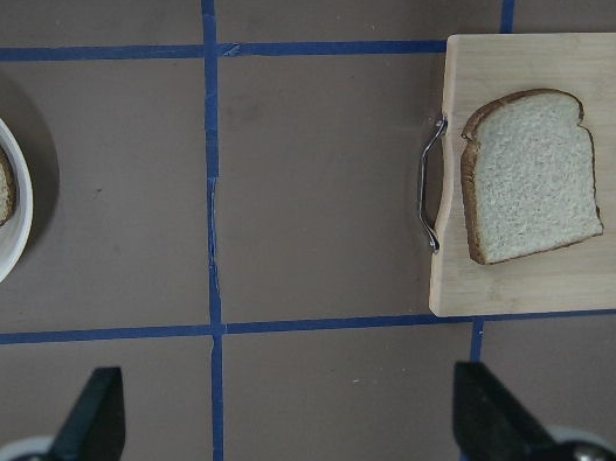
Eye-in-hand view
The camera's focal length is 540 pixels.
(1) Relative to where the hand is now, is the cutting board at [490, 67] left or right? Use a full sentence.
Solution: The side of the gripper that the cutting board at [490, 67] is on is the right.
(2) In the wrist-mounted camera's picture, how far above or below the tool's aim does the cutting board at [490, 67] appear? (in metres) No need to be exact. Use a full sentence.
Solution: Seen from the wrist camera, the cutting board at [490, 67] sits off the gripper axis vertically, at 0.12 metres up.
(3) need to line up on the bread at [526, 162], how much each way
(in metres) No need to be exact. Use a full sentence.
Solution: The end effector points straight at the bread at [526, 162] after shifting 0.21 metres right and 0.04 metres up.
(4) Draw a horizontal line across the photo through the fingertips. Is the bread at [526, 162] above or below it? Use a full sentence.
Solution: In the photo, the bread at [526, 162] is above the fingertips.
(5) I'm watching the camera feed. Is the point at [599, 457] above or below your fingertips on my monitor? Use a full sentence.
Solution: In the camera image, the point at [599, 457] is below the fingertips.
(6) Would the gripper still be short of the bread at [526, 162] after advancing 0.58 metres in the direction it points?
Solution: No.
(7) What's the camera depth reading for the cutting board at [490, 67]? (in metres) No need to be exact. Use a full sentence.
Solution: The cutting board at [490, 67] appears at a camera distance of 0.42 metres.
